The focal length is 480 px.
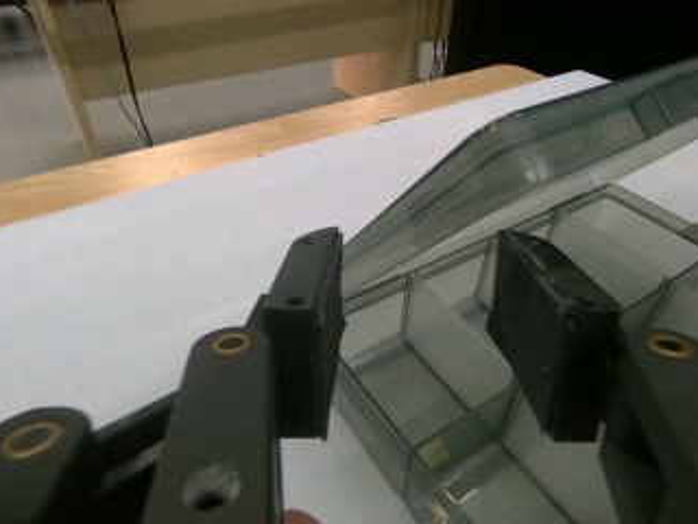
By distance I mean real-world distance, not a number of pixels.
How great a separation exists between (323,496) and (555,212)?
17.6cm

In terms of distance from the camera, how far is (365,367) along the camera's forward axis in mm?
215

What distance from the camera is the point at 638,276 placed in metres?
0.213

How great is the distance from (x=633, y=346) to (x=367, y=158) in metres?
0.314

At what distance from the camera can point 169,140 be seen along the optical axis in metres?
1.863

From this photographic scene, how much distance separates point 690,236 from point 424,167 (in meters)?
0.184

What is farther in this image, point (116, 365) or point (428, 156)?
point (428, 156)

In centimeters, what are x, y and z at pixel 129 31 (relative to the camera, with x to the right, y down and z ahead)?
(-59.0, -62.1, 129.9)

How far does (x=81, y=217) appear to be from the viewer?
0.306 metres

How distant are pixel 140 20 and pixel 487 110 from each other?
1.216 meters

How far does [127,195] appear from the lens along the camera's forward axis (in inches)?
12.82

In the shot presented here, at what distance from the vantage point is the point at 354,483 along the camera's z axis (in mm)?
176

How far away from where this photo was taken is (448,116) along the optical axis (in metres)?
0.433

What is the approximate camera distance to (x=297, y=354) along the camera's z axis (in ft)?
0.247

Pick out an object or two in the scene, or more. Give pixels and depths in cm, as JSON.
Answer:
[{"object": "compartment box", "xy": [533, 461], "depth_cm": 17.0}]

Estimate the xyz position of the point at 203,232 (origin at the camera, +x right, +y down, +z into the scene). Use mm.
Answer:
(-89, -18, 295)

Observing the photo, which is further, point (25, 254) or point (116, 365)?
point (25, 254)

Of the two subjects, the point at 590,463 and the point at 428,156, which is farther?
the point at 428,156
